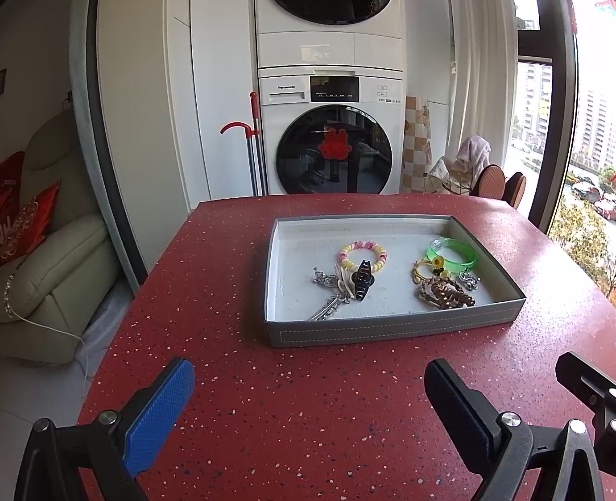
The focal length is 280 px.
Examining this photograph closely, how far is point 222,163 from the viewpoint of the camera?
3.641 feet

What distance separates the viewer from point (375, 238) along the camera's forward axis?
0.41 meters

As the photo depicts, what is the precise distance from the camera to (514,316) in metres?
0.25

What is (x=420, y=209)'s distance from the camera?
518 mm

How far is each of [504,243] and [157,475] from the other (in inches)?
22.83

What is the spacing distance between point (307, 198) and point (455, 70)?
3.812ft

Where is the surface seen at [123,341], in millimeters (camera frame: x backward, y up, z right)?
(-253, -99, -214)

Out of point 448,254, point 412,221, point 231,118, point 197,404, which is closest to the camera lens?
point 197,404

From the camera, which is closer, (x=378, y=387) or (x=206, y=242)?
(x=378, y=387)

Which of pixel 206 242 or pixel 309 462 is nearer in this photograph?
pixel 309 462

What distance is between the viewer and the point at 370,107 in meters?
1.01

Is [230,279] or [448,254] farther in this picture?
[448,254]

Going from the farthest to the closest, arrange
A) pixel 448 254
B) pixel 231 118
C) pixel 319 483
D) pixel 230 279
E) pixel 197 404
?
pixel 231 118, pixel 448 254, pixel 230 279, pixel 197 404, pixel 319 483

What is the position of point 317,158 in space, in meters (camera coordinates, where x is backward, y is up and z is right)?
(-1.114, 0.387, 0.041)

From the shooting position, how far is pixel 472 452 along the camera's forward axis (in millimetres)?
57

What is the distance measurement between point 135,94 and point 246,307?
2.668ft

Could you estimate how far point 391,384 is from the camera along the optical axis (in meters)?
0.21

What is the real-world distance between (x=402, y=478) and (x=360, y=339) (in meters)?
0.13

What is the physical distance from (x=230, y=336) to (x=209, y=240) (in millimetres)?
221

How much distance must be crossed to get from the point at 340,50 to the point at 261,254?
3.124 ft

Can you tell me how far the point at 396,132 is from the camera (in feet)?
3.52

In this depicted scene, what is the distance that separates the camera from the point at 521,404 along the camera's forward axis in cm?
16.6

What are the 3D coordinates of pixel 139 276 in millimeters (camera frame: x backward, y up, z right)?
(-1003, -91, -712)
